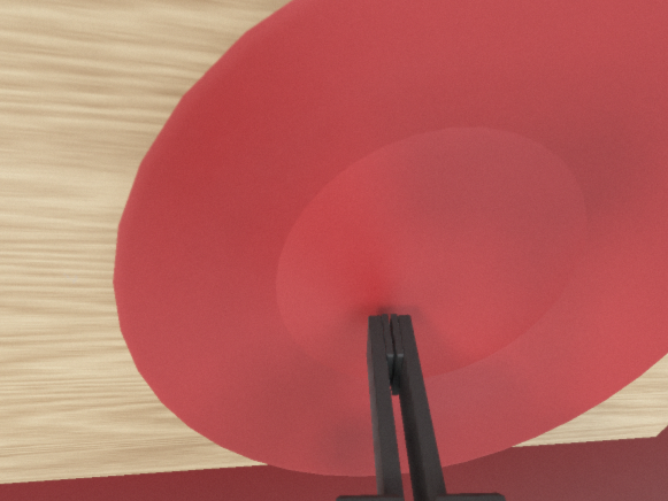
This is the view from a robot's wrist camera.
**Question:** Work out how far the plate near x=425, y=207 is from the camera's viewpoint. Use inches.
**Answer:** 4.8 inches

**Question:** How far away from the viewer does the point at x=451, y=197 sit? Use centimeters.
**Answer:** 12.0 centimeters

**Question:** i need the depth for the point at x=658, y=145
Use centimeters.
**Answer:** 10.9 centimeters

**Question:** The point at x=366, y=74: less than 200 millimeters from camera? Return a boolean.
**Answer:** True

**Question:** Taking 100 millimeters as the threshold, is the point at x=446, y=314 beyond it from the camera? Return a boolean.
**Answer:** True

